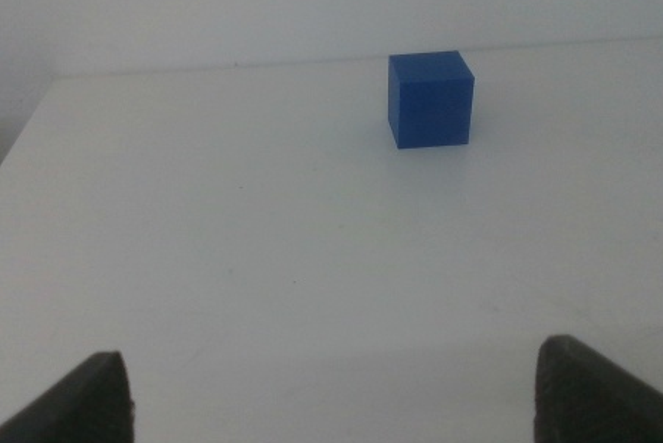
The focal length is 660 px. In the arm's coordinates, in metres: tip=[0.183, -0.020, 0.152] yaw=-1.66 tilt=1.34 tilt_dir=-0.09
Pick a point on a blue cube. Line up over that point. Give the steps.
Blue cube: at (431, 100)
Where the gripper would land: below the image
Gap right in the image ≈ 0.074 m
Gap up in the image ≈ 0.330 m
Image right, in the arm's axes = (cos(yaw), sin(yaw)) = (cos(-1.66), sin(-1.66)) = (-0.089, -0.996)
Image up, in the arm's axes = (-sin(yaw), cos(yaw)) = (0.996, -0.089)
Move = gap right × image right + gap up × image up = 0.074 × (-0.089, -0.996) + 0.330 × (0.996, -0.089) = (0.322, -0.103) m
Goal = tip + move = (0.183, -0.020) + (0.322, -0.103) = (0.505, -0.123) m
Length of the move = √(0.322² + (-0.103)²) = 0.338 m
Already lined up (within 0.02 m)? 0.338 ≥ 0.02, so no
